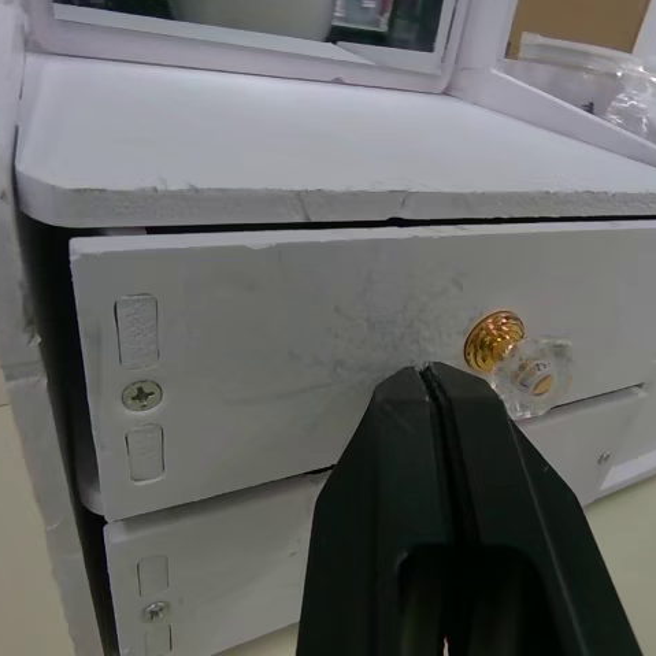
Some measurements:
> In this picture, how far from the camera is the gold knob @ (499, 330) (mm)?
104 millimeters
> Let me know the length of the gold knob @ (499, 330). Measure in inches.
0.5 inches
